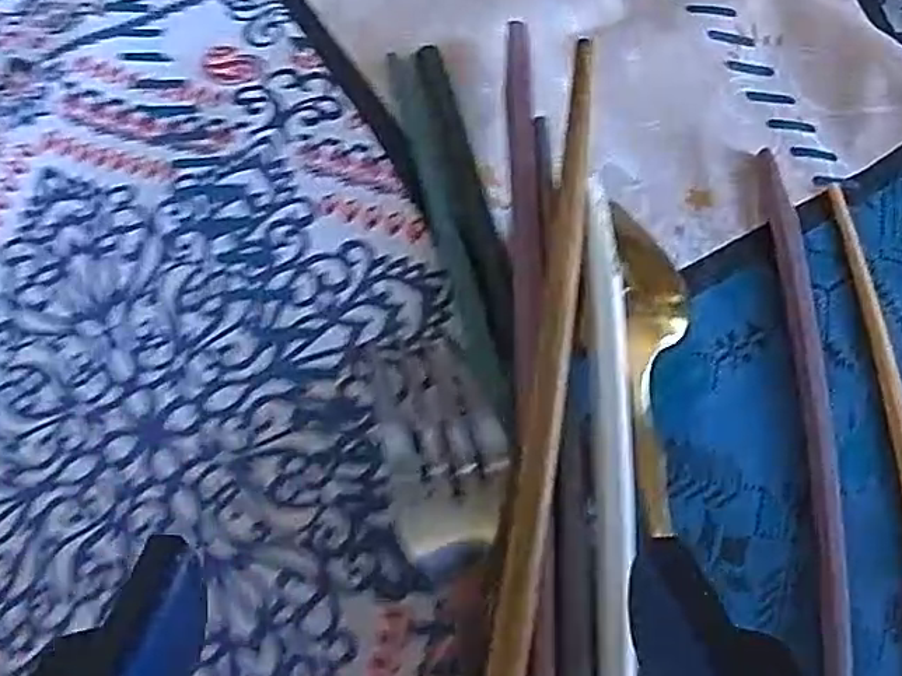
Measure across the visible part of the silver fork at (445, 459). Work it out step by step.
Real size ≈ 2.5 cm
Edge pixels: (386, 471), (510, 447)
Size in pixels = √((510 − 386)² + (471 − 447)²) = 126 px
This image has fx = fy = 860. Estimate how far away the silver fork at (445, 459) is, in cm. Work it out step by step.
Depth = focal length × real size / size in pixels = 860 × 2.5 / 126 = 17.1 cm
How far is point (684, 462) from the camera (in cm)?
17.9
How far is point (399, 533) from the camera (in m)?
0.171
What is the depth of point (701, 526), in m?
0.175
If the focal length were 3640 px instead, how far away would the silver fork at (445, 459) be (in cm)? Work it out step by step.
Depth = focal length × real size / size in pixels = 3640 × 2.5 / 126 = 72.2 cm
